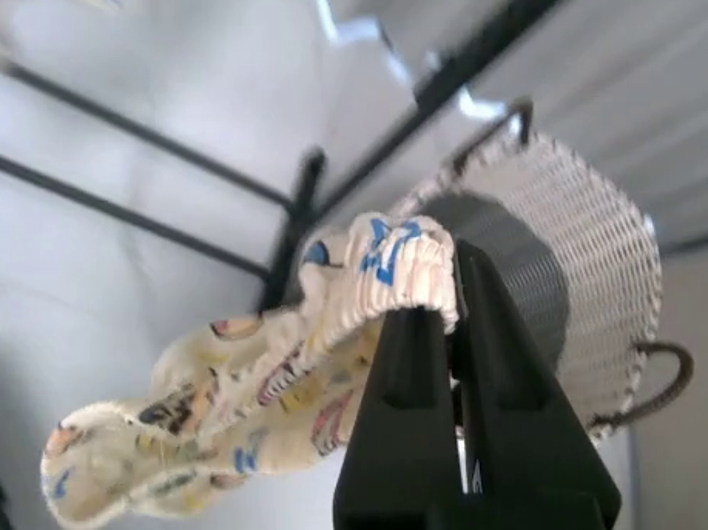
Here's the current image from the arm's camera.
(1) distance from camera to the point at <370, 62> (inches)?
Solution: Depth: 43.9 in.
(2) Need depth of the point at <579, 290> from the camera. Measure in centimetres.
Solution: The camera is 73.5 cm from the point at <579, 290>.
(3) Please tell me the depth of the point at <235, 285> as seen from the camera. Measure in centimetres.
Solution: Depth: 82.6 cm.
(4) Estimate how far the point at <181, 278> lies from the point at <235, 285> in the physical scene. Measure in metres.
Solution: Best guess: 0.083 m.
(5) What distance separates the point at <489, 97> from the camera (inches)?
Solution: Around 47.1 in.
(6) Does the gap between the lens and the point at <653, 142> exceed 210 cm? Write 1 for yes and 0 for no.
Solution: 0
